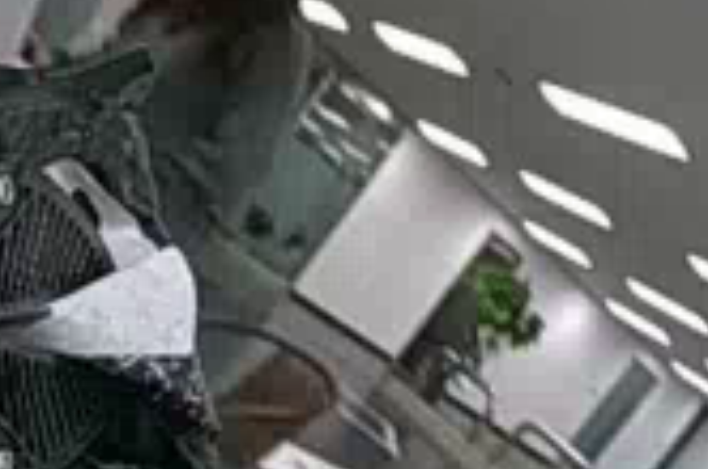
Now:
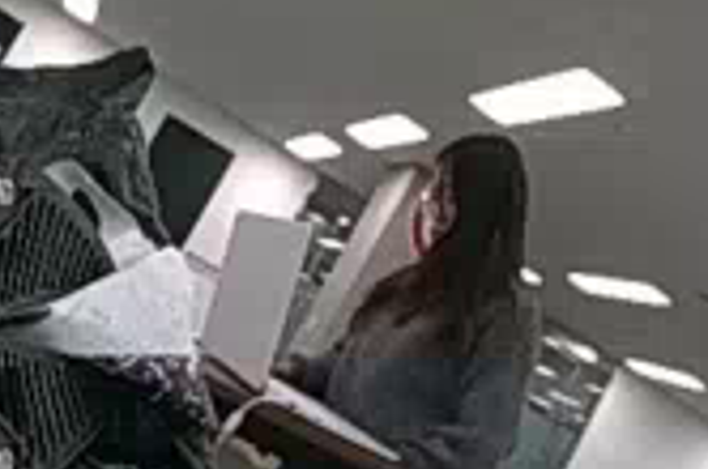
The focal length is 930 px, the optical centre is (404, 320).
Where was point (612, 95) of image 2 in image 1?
out of view
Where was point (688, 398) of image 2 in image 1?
[469, 169]
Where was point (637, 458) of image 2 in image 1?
[412, 218]
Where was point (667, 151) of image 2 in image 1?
out of view
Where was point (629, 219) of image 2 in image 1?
out of view
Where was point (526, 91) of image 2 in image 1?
out of view
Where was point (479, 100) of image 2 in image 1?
out of view
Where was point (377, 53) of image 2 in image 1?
out of view
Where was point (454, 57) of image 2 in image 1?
out of view
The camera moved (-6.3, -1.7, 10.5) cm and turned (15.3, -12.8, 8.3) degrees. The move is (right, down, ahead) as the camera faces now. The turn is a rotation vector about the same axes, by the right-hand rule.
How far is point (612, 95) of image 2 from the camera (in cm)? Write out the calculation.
In image 1: out of view, so can't triangulate
Depth by eye ≈ 405.5 cm
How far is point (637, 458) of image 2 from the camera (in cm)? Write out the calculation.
In image 1: (412, 218)
Lens distortion: small
With the camera's turn undone = (412, 218) rotated by (-15.3, 12.8, -8.3) degrees = (628, 453)
Shift in x = 628 - 637 = -9 px, too small to triangulate
Depth by eye ≈ 688.5 cm
